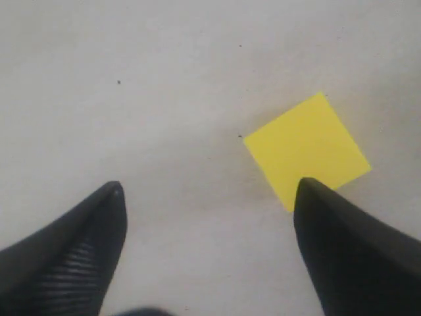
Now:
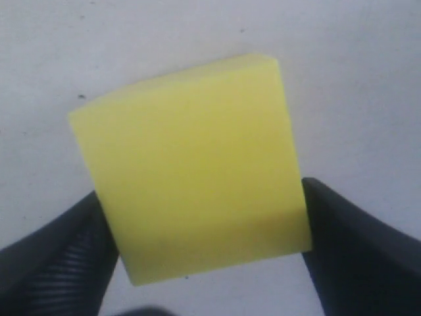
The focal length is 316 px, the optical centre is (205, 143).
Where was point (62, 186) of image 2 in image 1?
[228, 199]
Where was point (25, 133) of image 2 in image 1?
[210, 170]
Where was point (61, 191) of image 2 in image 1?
[227, 202]
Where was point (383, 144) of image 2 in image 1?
out of view
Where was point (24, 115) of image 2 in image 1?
[210, 160]
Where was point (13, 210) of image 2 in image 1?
[200, 215]
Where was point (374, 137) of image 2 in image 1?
[416, 160]
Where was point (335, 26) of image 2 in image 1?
[379, 101]
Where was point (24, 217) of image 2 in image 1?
[206, 219]
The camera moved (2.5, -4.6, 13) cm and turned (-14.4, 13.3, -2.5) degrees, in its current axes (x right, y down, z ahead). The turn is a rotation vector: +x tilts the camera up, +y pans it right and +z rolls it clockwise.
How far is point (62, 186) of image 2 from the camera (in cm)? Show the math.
Same point in image 1: (228, 199)
Lens distortion: small
With the camera's turn undone = (228, 199) rotated by (14.4, -13.3, 2.5) degrees = (153, 118)
Shift in x = 153 - 62 = 91 px
Pixels from centre = 153 - 205 = -52 px
Depth = (focal length * move right - pixels from centre * move ahead) / shift = (316 * 2.5 - (-52) * 13) / 91 = (790 - (-676)) / 91 = 1466 / 91 = 16.1 cm
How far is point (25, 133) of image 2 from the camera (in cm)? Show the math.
Same point in image 1: (210, 170)
Lens distortion: small
With the camera's turn undone = (210, 170) rotated by (14.4, -13.3, 2.5) degrees = (135, 88)
Shift in x = 135 - 25 = 110 px
Pixels from centre = 135 - 205 = -70 px
Depth = (focal length * move right - pixels from centre * move ahead) / shift = (316 * 2.5 - (-70) * 13) / 110 = (790 - (-910)) / 110 = 1700 / 110 = 15.5 cm
